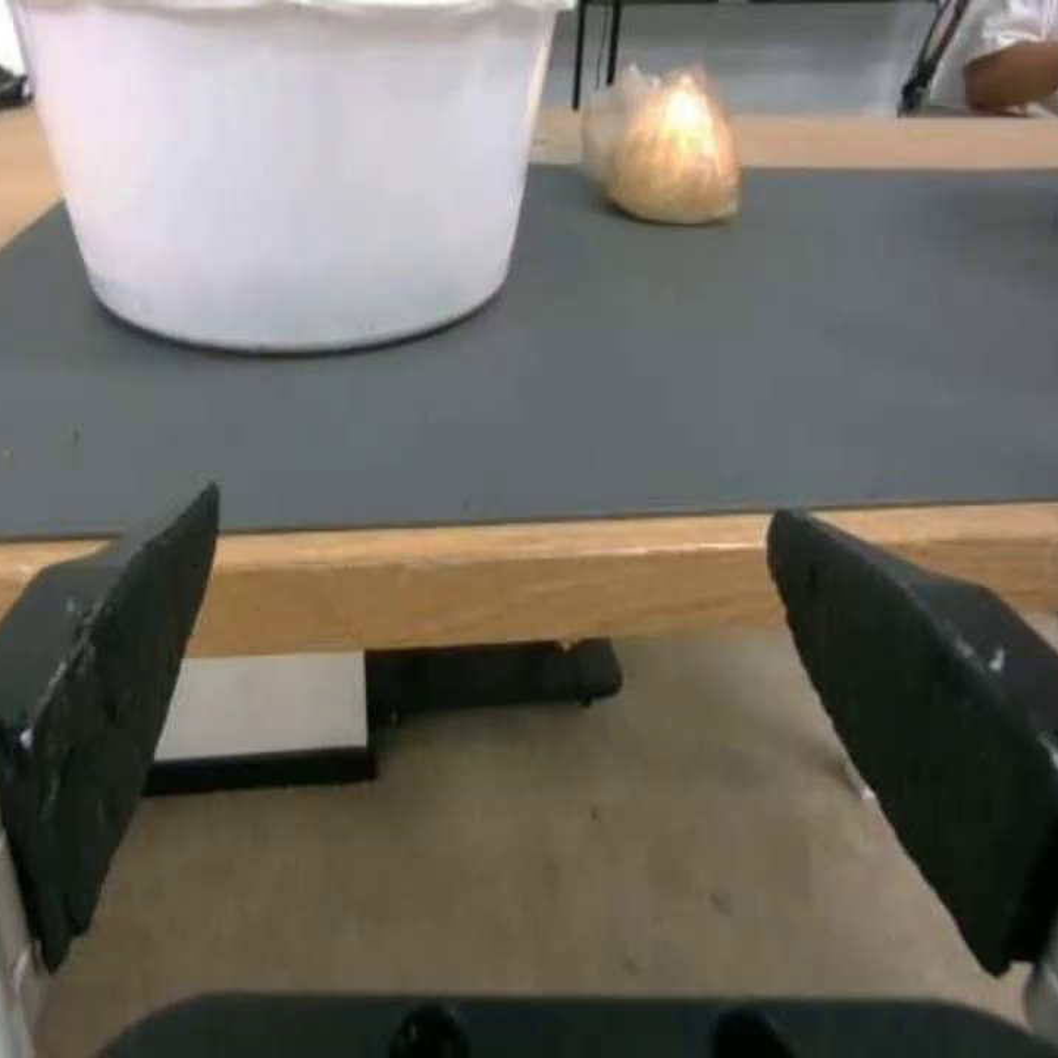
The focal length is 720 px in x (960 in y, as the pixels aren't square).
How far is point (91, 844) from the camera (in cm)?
8.8
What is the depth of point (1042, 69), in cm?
162.2
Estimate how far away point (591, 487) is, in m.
0.220
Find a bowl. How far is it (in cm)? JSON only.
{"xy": [281, 160], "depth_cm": 23.5}
